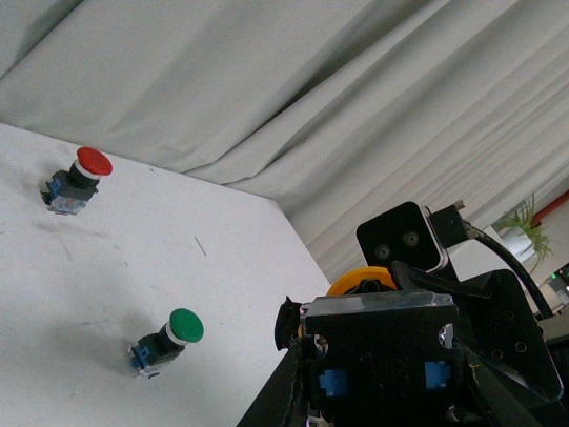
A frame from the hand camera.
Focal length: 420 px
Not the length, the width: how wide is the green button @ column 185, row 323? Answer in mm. It's about 36 millimeters across.
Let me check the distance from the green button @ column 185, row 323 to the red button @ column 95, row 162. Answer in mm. Roughly 204 millimeters.
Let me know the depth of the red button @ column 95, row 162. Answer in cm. It's 44.6 centimeters away.
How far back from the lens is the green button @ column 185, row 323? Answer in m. Roughly 0.407 meters.
